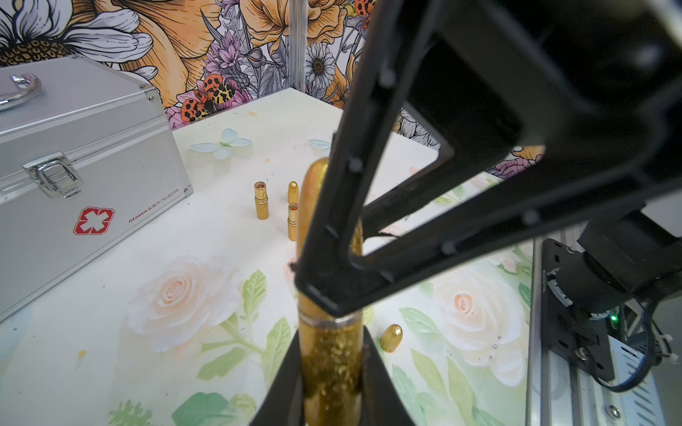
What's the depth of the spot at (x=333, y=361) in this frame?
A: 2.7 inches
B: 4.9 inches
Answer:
A
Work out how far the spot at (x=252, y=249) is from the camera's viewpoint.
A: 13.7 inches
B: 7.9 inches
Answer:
A
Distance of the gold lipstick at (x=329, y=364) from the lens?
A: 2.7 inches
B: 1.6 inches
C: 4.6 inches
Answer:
A
